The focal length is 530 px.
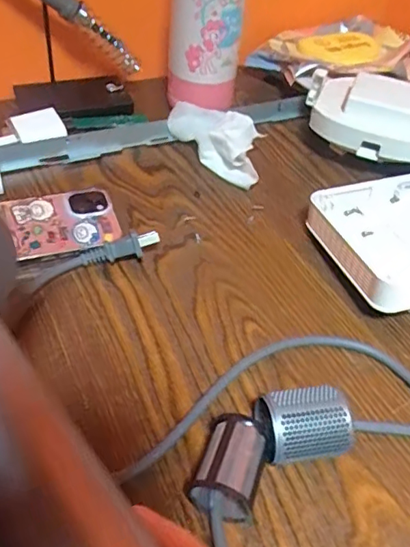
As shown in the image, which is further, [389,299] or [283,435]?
[389,299]

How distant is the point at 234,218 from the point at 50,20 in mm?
226

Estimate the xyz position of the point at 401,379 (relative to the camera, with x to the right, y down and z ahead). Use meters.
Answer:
(0.127, 0.068, 0.346)

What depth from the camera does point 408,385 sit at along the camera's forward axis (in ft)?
1.13

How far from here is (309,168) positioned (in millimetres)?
493

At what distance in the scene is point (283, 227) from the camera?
0.43 m

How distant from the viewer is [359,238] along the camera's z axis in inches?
15.89

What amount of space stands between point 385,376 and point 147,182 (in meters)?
0.24

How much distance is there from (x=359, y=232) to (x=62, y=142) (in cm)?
25.7

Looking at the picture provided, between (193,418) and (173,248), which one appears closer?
(193,418)

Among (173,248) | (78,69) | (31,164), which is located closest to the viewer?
(173,248)

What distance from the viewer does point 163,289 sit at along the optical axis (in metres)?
0.37

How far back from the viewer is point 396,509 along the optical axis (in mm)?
288

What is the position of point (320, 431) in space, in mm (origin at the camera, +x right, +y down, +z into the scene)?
(60, 82, 280)

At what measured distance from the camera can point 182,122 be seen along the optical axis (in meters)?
0.48

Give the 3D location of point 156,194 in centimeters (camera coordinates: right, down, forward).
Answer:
(-4.1, -6.6, 44.2)

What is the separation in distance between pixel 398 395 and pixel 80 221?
25.2 cm

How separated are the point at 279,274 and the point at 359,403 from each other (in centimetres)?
11.2

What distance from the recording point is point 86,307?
35.7cm

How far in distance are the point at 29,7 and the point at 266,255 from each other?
13.16 inches

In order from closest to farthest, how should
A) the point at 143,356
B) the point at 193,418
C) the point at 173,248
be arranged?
the point at 193,418
the point at 143,356
the point at 173,248

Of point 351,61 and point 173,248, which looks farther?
point 351,61

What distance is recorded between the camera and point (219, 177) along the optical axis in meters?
0.47
